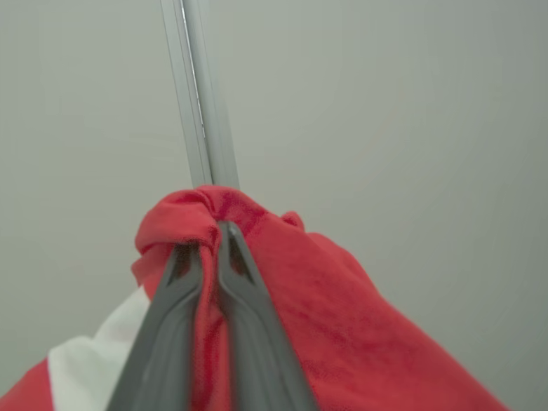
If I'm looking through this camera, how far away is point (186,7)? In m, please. Approximately 0.477 m.
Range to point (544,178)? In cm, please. Approximately 87.0 cm.
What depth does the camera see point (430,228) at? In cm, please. Approximately 68.1 cm.
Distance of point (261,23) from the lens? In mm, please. Approximately 528 mm.
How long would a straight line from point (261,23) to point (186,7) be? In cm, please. Approximately 11.6 cm.
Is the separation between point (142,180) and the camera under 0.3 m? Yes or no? No.
